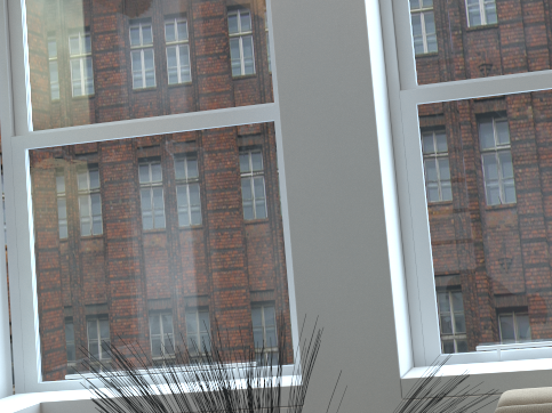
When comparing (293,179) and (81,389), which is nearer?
(293,179)

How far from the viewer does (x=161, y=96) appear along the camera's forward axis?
15.4 ft

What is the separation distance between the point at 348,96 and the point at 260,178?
66 cm

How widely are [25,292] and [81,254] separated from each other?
12.6 inches

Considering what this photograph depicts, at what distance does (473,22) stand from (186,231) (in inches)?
61.9

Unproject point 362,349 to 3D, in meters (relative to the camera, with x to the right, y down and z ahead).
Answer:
(0.34, 0.56, 4.03)

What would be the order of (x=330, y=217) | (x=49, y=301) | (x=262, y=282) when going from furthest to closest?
1. (x=49, y=301)
2. (x=262, y=282)
3. (x=330, y=217)

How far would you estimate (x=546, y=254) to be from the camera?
4151 millimetres

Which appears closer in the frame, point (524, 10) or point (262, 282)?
point (524, 10)

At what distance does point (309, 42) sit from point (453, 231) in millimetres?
1001

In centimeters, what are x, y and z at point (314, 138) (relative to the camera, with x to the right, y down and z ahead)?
(16, -27, 409)

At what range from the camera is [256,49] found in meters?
4.56

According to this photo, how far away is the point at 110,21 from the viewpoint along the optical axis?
4.76 metres

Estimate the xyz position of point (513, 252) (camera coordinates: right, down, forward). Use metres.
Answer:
(0.99, 0.20, 4.19)

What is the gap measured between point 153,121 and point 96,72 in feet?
1.29

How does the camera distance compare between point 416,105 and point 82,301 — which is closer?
point 416,105

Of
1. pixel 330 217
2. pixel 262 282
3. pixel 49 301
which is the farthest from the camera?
pixel 49 301

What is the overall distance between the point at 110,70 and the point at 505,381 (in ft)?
7.47

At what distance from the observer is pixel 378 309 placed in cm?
401

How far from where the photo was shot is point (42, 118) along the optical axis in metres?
4.86

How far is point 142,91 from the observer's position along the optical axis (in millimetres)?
4716

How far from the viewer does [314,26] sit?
4.09 metres

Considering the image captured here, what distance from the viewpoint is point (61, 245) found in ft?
15.7
